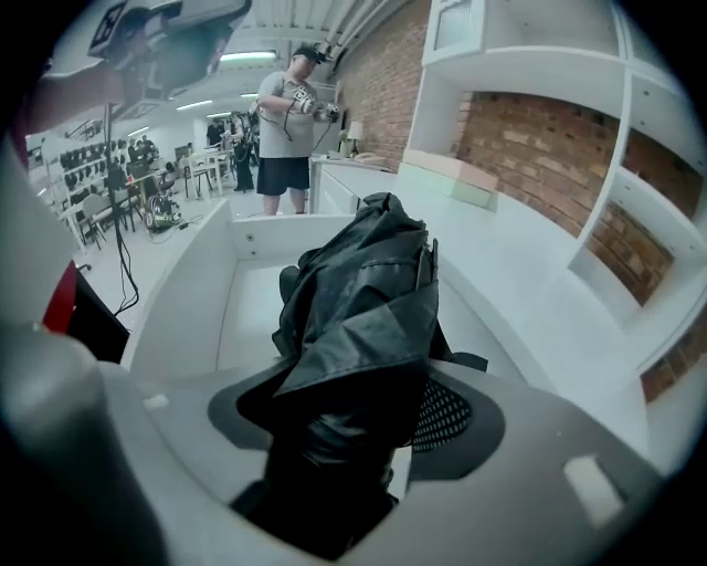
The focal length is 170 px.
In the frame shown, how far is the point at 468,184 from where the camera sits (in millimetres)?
447

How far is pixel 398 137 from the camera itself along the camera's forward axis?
1.068m

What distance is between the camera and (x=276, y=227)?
27.7 centimetres

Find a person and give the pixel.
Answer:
[286, 134]

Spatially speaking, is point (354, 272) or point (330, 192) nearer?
point (354, 272)

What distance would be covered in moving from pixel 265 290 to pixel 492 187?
804 millimetres

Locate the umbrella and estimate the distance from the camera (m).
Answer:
(359, 299), 0.088 m

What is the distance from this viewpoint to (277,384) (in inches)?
2.80

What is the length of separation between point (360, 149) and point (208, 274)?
6.723 ft

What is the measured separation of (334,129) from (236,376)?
297.7cm

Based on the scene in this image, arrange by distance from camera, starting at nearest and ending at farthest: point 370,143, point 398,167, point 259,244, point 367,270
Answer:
point 367,270 → point 259,244 → point 398,167 → point 370,143

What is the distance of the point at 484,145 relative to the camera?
1.719 feet

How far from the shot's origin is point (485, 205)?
0.530 meters

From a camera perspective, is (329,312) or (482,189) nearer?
(329,312)

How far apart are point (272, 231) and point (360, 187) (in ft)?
0.705

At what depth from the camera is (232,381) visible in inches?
2.31

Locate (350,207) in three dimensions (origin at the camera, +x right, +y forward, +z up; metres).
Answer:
(-0.007, 0.335, 0.148)

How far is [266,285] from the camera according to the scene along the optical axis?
0.256m

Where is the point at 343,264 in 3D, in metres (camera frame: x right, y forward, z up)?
(-0.007, 0.097, 0.007)
